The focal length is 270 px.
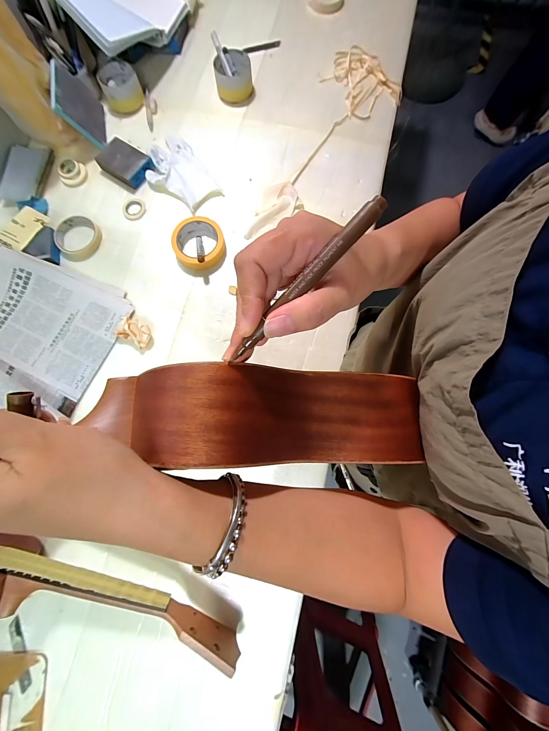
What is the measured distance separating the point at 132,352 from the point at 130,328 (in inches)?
1.82

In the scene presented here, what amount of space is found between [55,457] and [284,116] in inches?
30.77

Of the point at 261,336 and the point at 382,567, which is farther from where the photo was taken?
the point at 382,567

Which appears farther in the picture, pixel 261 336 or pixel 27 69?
pixel 27 69

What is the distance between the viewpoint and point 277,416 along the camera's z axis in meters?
0.189

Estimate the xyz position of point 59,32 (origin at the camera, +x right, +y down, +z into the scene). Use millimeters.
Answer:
(-447, -692, 564)

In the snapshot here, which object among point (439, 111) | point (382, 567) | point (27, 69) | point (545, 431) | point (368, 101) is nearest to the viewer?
point (545, 431)

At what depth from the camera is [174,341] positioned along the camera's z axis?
0.515 m

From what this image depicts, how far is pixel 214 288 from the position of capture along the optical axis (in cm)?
53.3

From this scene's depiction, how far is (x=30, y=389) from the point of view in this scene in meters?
0.487

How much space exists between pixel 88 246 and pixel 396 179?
1443 millimetres

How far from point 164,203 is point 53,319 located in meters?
0.321

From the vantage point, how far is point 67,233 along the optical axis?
562 millimetres

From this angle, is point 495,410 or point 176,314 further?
point 176,314

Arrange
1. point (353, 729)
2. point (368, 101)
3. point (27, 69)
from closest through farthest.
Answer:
1. point (27, 69)
2. point (368, 101)
3. point (353, 729)

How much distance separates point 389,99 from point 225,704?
1.178m

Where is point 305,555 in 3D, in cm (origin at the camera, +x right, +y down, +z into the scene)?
(2.0, 12.0, 17.1)

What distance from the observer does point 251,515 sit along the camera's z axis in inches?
6.41

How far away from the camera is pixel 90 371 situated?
0.500 meters

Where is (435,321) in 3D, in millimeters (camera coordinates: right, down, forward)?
(117, -32, 198)

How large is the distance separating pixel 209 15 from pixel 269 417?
1025mm

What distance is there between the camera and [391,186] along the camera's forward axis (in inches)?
53.51

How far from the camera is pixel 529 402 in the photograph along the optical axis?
0.146 meters
